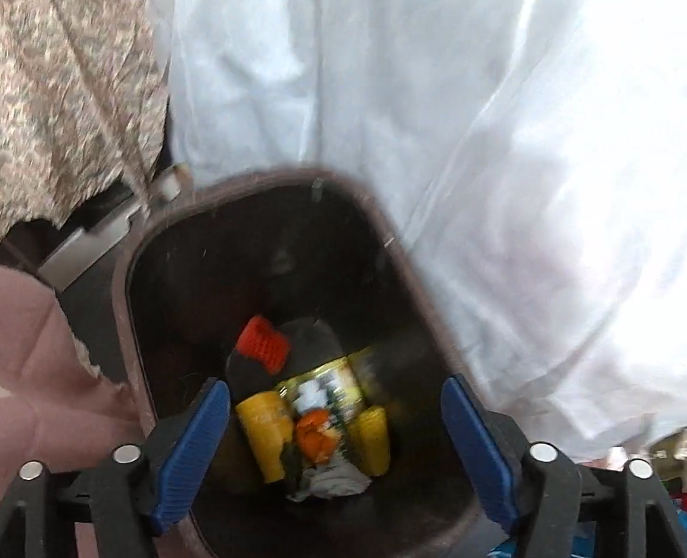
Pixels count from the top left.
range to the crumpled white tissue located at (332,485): 379 mm
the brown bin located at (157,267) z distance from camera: 269 mm
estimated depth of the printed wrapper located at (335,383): 473 mm
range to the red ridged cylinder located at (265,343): 471 mm
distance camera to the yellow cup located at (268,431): 416 mm
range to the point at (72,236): 706 mm
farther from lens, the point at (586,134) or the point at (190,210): The point at (190,210)
